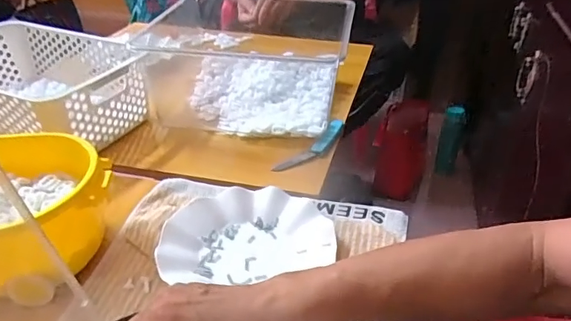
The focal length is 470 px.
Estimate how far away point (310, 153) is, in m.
0.692
